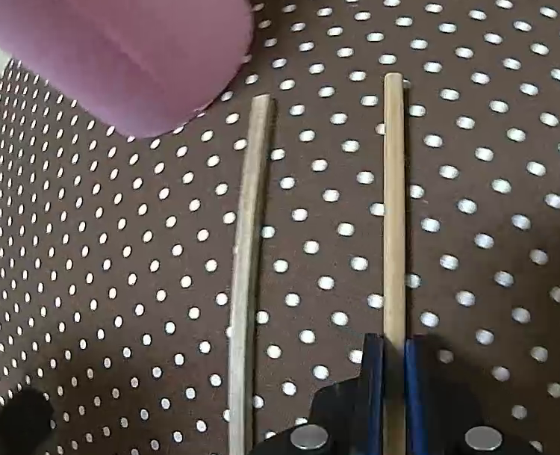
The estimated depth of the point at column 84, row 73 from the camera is 0.119 m.
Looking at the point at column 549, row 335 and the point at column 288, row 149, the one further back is the point at column 288, row 149.
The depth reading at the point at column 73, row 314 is 0.152 m.
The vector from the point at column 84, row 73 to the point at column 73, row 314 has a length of 0.082 m.
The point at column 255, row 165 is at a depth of 0.129 m.
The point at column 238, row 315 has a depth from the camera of 0.121 m.
